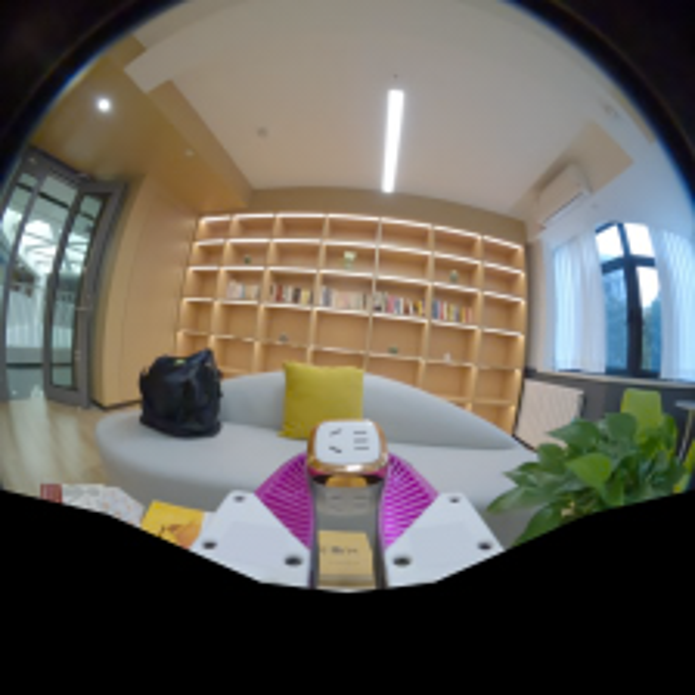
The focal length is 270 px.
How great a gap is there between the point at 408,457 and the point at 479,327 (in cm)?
200.2

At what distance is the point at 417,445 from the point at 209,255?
3.028m

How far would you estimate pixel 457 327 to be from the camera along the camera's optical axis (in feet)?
8.808

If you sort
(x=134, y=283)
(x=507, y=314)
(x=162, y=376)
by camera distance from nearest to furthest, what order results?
(x=162, y=376)
(x=134, y=283)
(x=507, y=314)

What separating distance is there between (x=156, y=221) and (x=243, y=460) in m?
2.471

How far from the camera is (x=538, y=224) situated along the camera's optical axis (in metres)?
2.093

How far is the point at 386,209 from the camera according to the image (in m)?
2.507

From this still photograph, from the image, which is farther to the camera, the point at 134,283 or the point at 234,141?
the point at 134,283

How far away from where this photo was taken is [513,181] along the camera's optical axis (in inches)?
71.75

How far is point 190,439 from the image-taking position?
0.905 m

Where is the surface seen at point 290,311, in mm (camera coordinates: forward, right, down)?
(2820, -612, -367)

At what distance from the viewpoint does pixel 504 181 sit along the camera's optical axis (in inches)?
73.82

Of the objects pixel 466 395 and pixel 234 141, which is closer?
pixel 234 141

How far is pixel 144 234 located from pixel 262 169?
133.1 cm

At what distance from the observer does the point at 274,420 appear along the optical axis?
1.262m

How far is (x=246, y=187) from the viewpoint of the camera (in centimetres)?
242.6

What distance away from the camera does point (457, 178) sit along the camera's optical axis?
6.724 feet

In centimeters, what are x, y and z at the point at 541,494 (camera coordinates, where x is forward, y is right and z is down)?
(28.3, 29.7, 22.8)

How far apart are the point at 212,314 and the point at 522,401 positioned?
351.9 cm

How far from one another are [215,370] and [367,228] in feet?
7.394

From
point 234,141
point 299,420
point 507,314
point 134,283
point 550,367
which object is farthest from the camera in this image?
point 507,314

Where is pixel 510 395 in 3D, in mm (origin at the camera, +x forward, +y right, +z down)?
(2633, 1831, 554)

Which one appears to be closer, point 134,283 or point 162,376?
point 162,376
